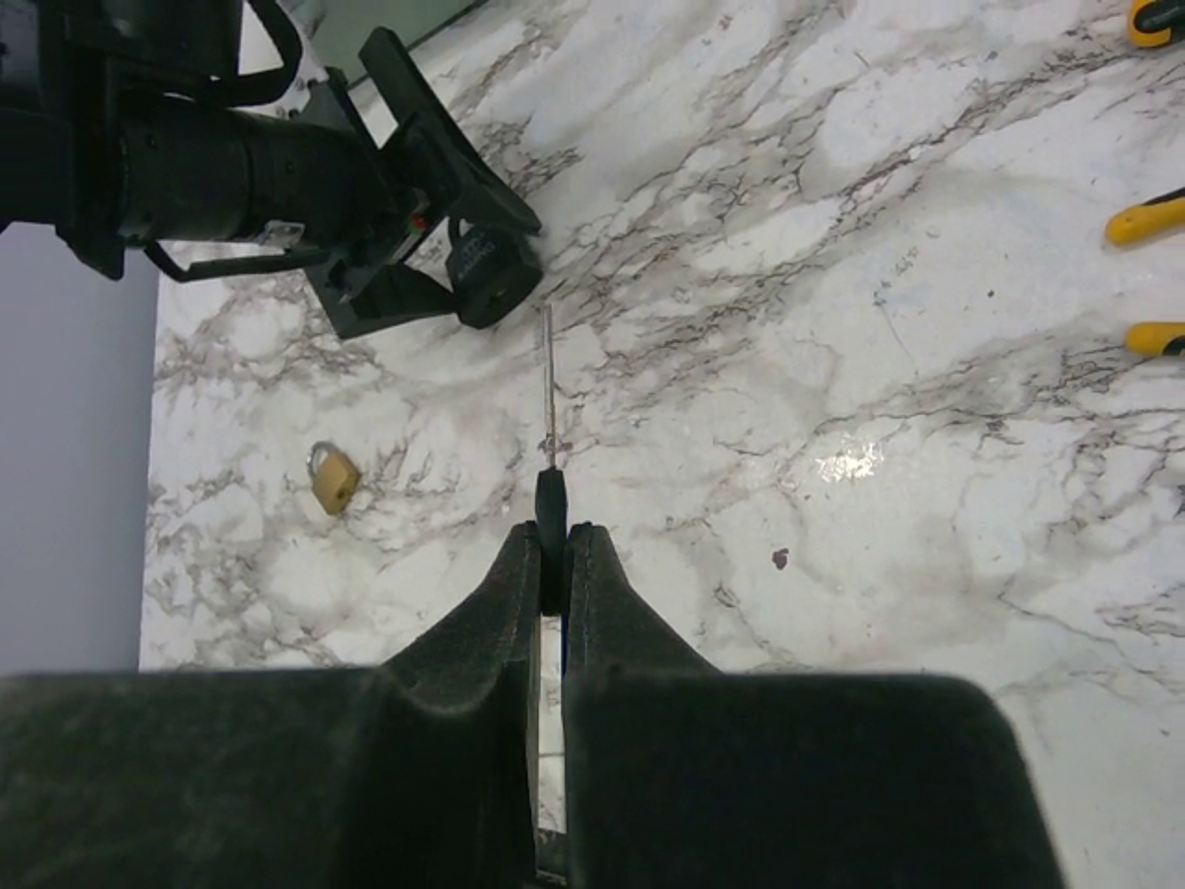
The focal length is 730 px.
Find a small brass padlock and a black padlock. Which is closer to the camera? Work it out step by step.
Small brass padlock: pixel (336, 476), depth ~ 51.4 cm
Black padlock: pixel (495, 269), depth ~ 41.7 cm
Depths: 41.7 < 51.4
Closer: black padlock
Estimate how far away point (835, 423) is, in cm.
32.1
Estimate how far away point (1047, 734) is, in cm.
26.3
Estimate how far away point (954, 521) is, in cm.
28.9
